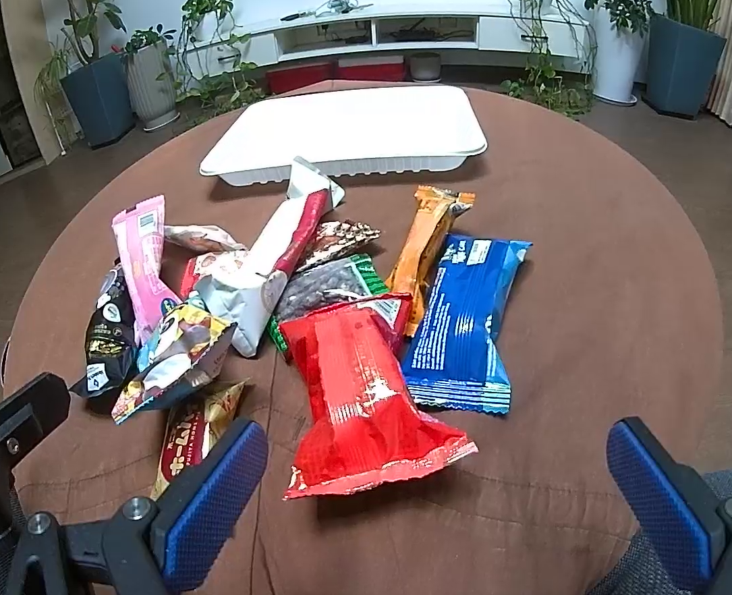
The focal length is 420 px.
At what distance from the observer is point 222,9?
1.615 m

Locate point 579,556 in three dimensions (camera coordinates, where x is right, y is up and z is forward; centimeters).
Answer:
(8.5, -11.0, 13.1)

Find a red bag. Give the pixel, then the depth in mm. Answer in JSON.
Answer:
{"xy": [361, 382], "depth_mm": 162}

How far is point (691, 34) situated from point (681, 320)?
6.488 feet

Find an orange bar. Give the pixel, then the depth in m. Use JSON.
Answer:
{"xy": [427, 239], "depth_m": 0.239}

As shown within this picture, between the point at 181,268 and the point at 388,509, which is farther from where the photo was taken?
the point at 181,268

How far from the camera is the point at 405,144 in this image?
38.2cm

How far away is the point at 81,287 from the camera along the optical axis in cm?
31.5

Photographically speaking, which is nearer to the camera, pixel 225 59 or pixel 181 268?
pixel 181 268

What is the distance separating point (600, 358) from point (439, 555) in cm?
13.7

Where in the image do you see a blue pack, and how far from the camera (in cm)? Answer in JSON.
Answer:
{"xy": [465, 307], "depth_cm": 21.0}

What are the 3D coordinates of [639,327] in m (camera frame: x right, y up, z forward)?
(0.165, -0.018, 0.211)

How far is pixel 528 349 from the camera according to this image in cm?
21.4

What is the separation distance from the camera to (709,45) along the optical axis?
115.5cm

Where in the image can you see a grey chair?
(670, 589)

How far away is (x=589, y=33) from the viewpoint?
56.10 inches

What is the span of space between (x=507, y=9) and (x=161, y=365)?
2074mm

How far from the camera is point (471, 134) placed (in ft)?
1.142

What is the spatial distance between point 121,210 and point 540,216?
1.413 feet

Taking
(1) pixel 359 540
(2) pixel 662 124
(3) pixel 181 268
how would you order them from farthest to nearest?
1. (2) pixel 662 124
2. (3) pixel 181 268
3. (1) pixel 359 540

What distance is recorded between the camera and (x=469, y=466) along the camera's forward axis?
0.564ft
